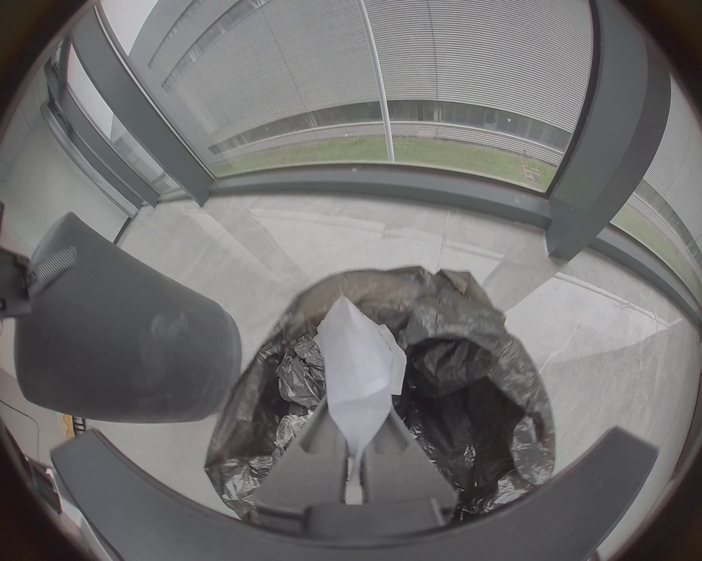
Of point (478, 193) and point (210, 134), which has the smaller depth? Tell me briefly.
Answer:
Closer: point (478, 193)
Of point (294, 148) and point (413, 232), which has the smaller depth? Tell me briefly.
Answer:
Closer: point (413, 232)
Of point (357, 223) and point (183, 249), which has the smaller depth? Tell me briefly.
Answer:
Closer: point (357, 223)
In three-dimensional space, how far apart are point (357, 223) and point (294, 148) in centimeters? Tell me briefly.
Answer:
36.8 cm
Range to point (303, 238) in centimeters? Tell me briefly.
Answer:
It's 51.0 cm away.
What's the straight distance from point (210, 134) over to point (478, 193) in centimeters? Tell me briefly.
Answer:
Somewhere around 100.2 cm.
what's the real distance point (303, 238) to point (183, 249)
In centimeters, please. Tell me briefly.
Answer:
About 67.8 cm.
